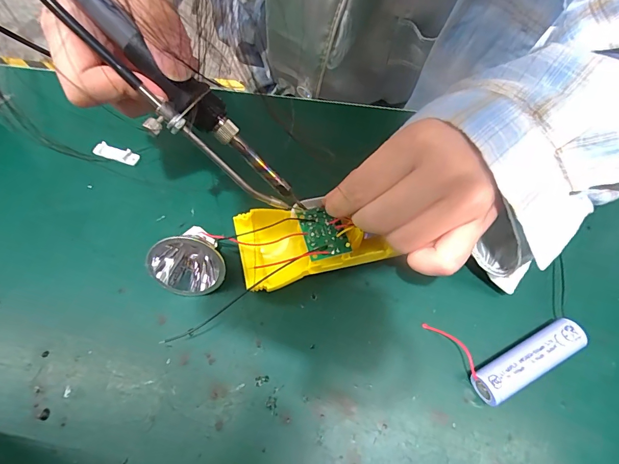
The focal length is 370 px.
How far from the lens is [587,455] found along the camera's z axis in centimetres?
18.9

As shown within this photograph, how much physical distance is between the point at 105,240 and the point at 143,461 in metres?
0.139

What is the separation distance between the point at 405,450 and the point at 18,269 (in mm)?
259

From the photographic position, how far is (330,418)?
19.8 centimetres

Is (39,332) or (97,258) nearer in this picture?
(39,332)

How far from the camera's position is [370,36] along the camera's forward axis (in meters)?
0.290

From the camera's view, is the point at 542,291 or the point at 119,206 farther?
the point at 119,206

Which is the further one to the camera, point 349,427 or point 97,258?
point 97,258

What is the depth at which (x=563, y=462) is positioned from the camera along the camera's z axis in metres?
0.188

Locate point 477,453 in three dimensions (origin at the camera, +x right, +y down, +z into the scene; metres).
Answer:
(0.087, 0.115, 0.191)

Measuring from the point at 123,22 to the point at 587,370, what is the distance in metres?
0.303

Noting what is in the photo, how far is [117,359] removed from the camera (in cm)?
21.2

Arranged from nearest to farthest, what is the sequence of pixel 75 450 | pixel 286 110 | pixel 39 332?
pixel 75 450
pixel 39 332
pixel 286 110

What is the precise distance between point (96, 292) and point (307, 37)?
0.234 m

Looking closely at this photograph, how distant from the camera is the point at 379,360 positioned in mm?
212

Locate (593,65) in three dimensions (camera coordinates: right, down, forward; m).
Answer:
(0.150, -0.088, 0.194)

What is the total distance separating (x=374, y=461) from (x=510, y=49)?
0.275 m

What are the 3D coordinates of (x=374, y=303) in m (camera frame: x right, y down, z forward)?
(0.040, 0.044, 0.228)

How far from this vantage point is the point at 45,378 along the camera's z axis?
208 mm

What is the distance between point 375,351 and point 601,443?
0.123m

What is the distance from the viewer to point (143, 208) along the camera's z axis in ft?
0.858

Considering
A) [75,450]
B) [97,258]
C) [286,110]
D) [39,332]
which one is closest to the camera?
[75,450]

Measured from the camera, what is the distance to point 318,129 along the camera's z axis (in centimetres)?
33.2
